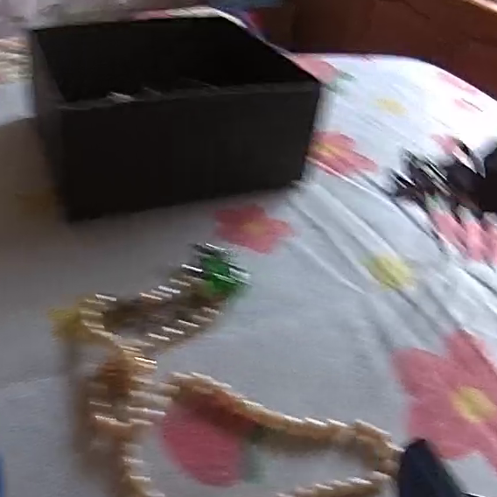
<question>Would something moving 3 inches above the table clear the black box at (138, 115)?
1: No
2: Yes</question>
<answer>2</answer>
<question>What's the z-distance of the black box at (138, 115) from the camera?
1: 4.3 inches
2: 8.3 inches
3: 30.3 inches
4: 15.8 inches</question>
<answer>2</answer>
